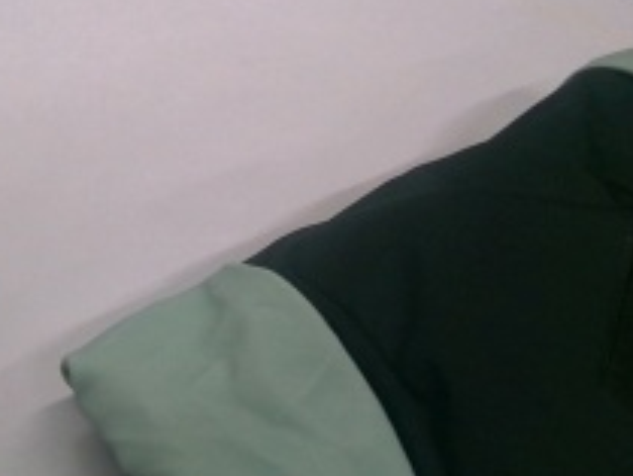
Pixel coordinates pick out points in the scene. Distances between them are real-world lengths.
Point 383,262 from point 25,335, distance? 0.111 m
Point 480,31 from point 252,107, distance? 0.190 m
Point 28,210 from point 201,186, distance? 0.062 m
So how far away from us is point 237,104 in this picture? 0.271 m
